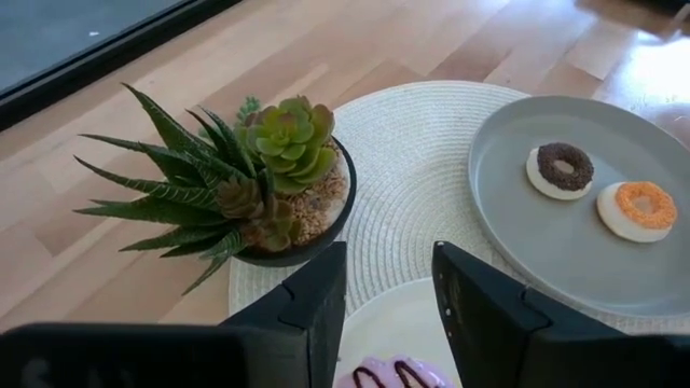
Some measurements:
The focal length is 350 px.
- Which half of the photo could be discarded by mistake without losing the orange donut, left or right?
(A) right
(B) left
- (B)
- Would shoving the orange donut rightward bring it closer to the middle of the picture?
(A) no
(B) yes
- (A)
